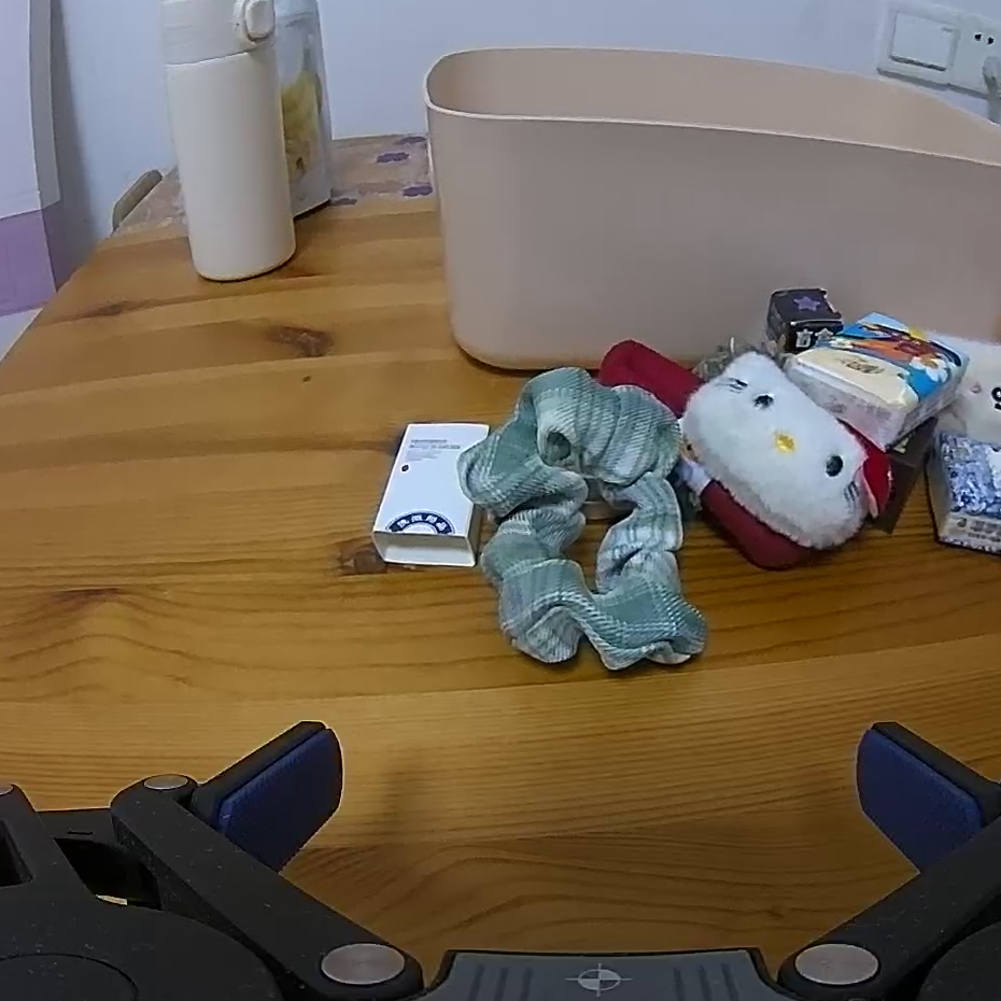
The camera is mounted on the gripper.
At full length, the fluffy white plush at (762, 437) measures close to 66 millimeters.
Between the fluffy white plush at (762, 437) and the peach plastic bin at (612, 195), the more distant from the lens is the peach plastic bin.
